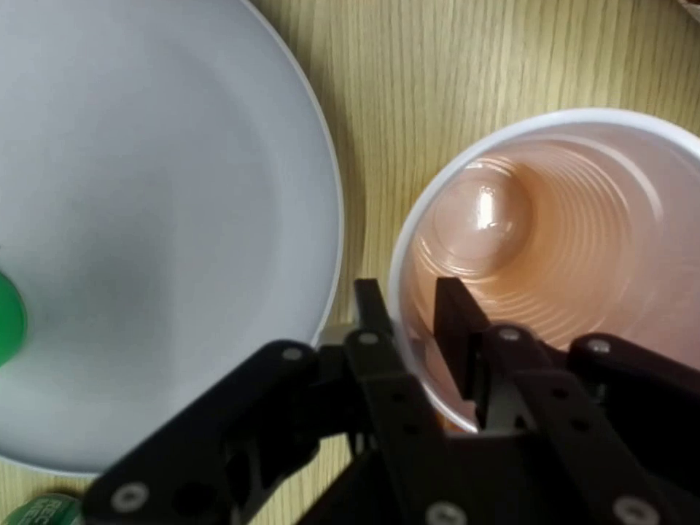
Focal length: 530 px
Query: How far would I have to move to get from the spot at (465,337) to the spot at (476,26) in a straight line, in cm?
Result: Around 16.2 centimeters.
Query: Compute the norm of the vector from the spot at (621,172) to the spot at (590,277). Use cm.
Result: Around 4.7 centimeters.
Query: Report the point-to-point distance between the spot at (526,321) and the spot at (265,230). Use cm.
Result: Around 12.5 centimeters.
Query: The spot at (621,172) closer than 10 centimeters to the lens? Reply YES or NO.
Result: NO.
Query: am i right that the spot at (526,321) is further from camera than the spot at (265,230)
Reply YES or NO.
Result: NO.
Query: Quick sanity check: the spot at (590,277) more than 10 centimeters out from the camera? Reply YES or NO.
Result: YES.
Query: Estimate the distance between the camera and the spot at (476,26). Use cm.
Result: Around 24.4 centimeters.
